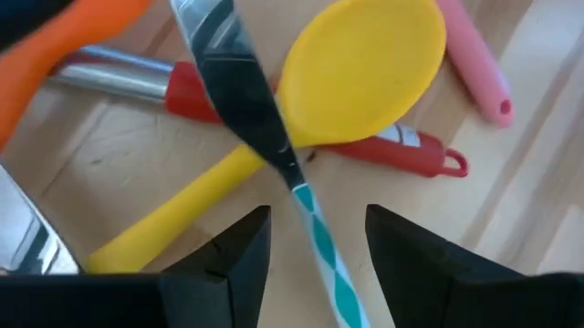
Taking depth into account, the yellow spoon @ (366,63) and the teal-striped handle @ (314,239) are 0.063 metres apart.
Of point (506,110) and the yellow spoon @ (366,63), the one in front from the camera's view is the yellow spoon @ (366,63).
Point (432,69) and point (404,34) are 0.016 metres apart.
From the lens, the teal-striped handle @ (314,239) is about 0.105 metres away.
